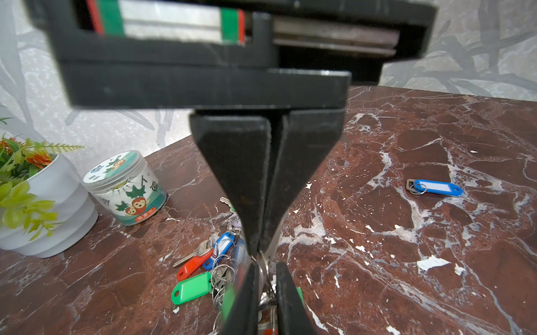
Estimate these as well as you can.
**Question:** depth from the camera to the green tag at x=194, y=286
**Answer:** The depth is 8 in.

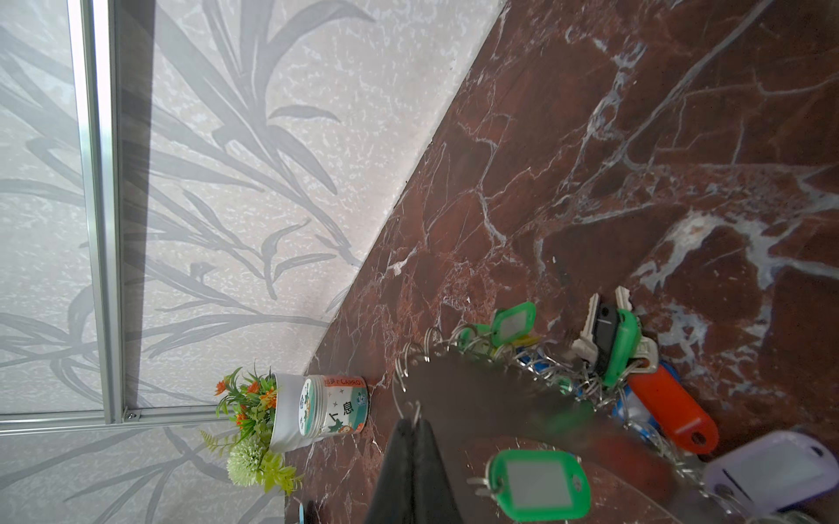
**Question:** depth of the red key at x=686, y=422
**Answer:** The depth is 6 in.

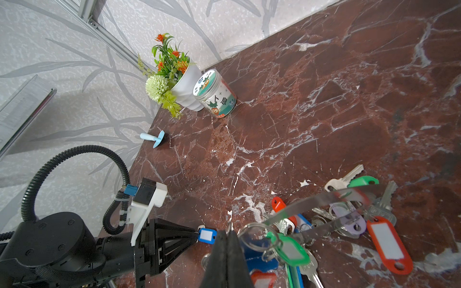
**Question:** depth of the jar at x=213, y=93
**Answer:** The depth is 15 in.

